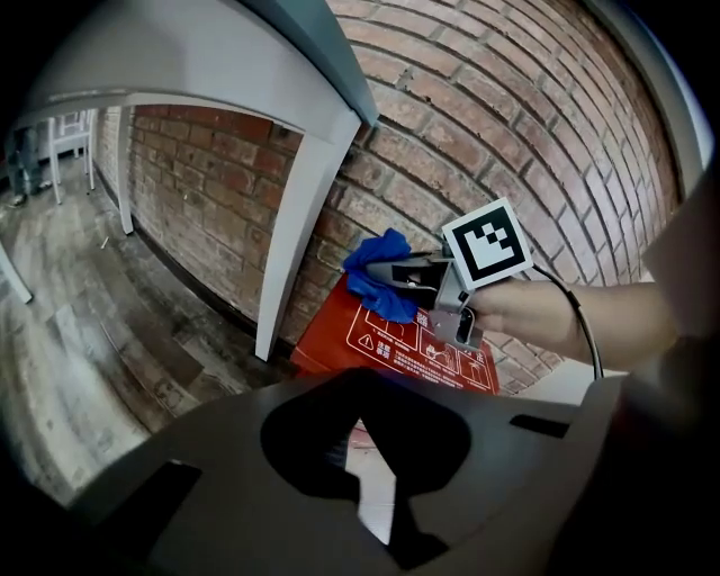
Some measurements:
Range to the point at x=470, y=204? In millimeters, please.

244 mm

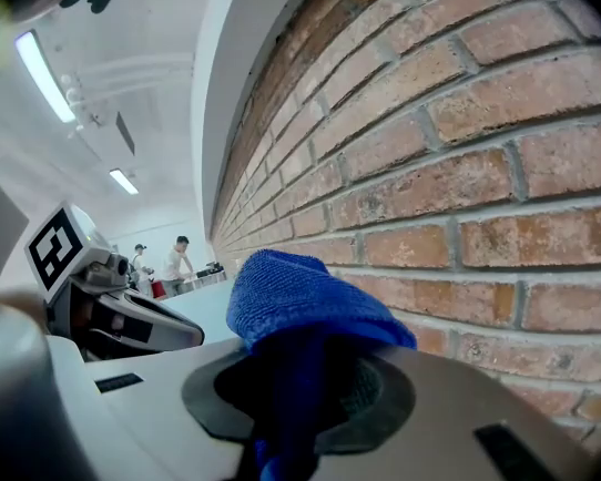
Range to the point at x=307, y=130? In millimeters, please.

272 mm

